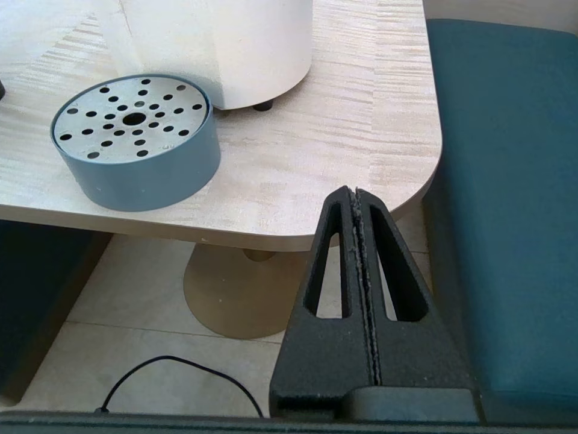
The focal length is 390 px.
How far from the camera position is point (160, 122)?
1.023ft

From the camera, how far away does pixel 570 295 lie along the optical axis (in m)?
0.566

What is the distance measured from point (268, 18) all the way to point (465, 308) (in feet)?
1.746

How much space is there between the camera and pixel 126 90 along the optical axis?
0.340 metres

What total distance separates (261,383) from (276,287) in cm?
25.9

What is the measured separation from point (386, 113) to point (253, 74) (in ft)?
0.454

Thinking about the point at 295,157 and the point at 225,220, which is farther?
the point at 295,157

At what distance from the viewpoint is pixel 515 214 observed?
0.671 meters

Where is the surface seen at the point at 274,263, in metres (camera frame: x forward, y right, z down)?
(1.134, -0.041, 0.133)

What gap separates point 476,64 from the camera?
1002mm

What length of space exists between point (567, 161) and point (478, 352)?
469 mm

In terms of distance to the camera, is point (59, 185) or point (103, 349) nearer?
point (59, 185)

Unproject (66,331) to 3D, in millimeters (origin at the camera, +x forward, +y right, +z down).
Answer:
(1028, -568, 294)

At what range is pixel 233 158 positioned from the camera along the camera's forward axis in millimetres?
351

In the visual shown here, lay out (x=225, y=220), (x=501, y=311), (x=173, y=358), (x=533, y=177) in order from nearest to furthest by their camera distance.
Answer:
(x=225, y=220)
(x=501, y=311)
(x=533, y=177)
(x=173, y=358)

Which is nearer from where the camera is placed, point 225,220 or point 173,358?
point 225,220

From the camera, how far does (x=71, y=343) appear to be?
3.307ft

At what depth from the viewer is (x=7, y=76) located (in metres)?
0.454

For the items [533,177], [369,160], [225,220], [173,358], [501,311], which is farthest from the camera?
[173,358]

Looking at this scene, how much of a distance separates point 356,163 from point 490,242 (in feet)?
1.387

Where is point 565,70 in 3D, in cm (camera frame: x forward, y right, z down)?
(96.7, 73.1, -38.7)

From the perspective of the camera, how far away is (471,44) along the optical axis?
1075 millimetres

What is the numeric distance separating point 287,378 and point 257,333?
983 mm
